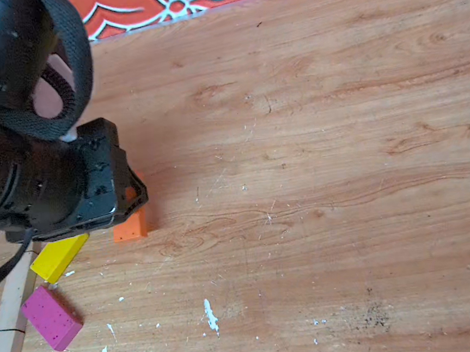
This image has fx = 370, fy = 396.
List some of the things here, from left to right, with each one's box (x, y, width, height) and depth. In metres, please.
1. magenta block: [22, 286, 60, 65]; 0.358 m
2. yellow block: [30, 234, 59, 49]; 0.385 m
3. orange block: [113, 207, 35, 35]; 0.386 m

